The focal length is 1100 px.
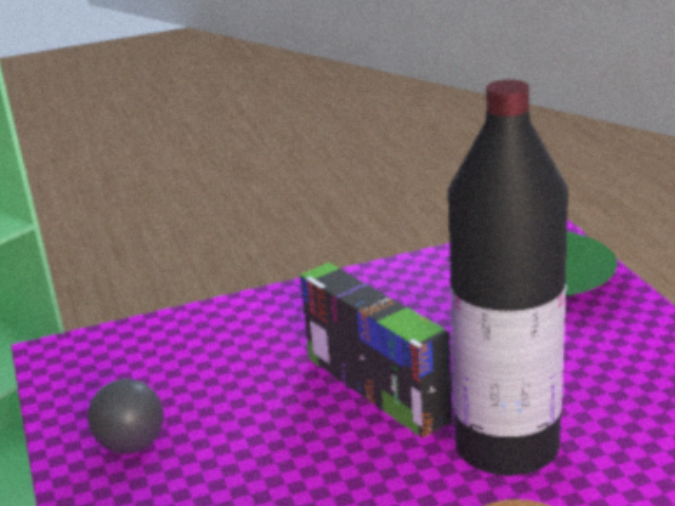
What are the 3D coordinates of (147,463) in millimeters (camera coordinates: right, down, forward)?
(-160, 178, 925)

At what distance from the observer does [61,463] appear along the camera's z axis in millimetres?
935

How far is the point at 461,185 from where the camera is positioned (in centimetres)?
78.6

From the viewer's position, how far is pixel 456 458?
898 mm

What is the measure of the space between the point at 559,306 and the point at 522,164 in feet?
0.396

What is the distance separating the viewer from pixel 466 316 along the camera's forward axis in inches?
32.34

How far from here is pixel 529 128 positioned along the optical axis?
30.30 inches

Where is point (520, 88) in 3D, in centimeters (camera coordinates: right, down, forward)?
(12.7, -11.4, 76.2)

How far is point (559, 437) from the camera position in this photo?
88.6 cm

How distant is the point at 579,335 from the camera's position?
41.17 inches

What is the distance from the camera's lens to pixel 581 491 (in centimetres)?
84.9

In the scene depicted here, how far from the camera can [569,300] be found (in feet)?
3.622

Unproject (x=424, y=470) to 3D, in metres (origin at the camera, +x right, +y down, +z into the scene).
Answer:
(0.072, 0.177, 0.887)
